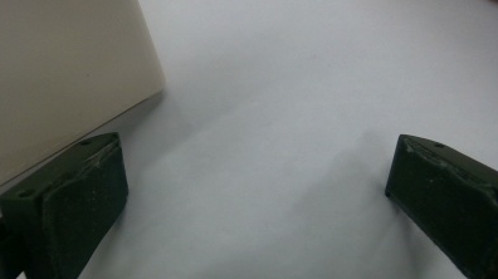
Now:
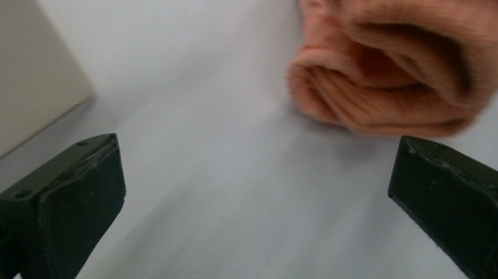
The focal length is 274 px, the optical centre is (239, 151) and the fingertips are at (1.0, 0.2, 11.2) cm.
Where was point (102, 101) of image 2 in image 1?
[175, 97]
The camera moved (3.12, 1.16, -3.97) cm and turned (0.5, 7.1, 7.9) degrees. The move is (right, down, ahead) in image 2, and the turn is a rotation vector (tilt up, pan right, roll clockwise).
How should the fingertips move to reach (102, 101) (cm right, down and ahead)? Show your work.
Match in image 1: (175, 97)
Lens distortion: small
With the camera's turn undone = (175, 97) rotated by (-0.5, -7.1, -7.9) degrees = (131, 109)
Shift in x = 131 - 102 = 29 px
Pixels from centre = 131 - 239 = -108 px
Depth = (focal length * move right - pixels from centre * move ahead) / shift = (274 * 3.12 - (-108) * (-3.97)) / 29 = (854.88 - 428.76) / 29 = 426.12 / 29 = 14.7 cm
Right of the camera = (x - centre x) * depth / focal length = (102 - 239) * 14.7 / 274 = -7.3 cm
Down from the camera = (y - centre y) * depth / focal length = (101 - 151) * 14.7 / 274 = -2.7 cm
Offset = (right, down, depth) - fingertips = (-7.3, -2.7, 14.7) - (1.0, 0.2, 11.2) = (-8.3, -2.9, 3.5) cm
Between the fingers? no
